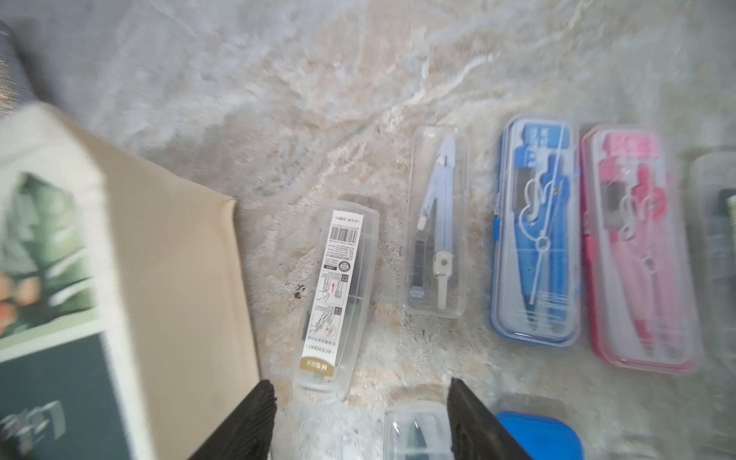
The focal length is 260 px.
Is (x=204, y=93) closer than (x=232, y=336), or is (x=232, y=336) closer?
(x=232, y=336)

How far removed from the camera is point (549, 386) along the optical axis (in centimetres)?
17.2

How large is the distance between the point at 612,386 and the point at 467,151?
0.181 meters

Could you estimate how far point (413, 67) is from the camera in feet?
0.793

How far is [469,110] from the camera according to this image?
0.735 ft

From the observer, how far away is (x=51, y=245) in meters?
0.121

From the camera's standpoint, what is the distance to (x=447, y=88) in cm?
23.2

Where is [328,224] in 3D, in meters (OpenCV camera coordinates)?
(-0.024, -0.012, 0.212)

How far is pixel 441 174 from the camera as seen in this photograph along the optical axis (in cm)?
21.3

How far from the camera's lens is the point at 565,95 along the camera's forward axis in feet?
0.707

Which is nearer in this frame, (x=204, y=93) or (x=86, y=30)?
(x=204, y=93)

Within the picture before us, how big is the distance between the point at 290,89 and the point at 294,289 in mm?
184

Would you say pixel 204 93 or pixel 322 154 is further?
pixel 204 93

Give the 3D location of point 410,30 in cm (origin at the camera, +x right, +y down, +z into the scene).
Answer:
(5.1, -19.2, 25.2)

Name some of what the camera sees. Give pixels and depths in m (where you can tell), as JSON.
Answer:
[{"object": "solid blue case", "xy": [538, 434], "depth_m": 0.159}, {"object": "blue compass case", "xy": [536, 234], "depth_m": 0.179}, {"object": "grey compass", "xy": [440, 223], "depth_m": 0.205}, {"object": "canvas bag", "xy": [131, 259], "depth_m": 0.126}, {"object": "labelled clear case", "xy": [338, 299]}]

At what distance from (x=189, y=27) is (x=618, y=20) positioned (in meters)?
0.429

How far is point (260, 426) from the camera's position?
0.260 ft

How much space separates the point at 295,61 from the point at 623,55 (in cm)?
29.0
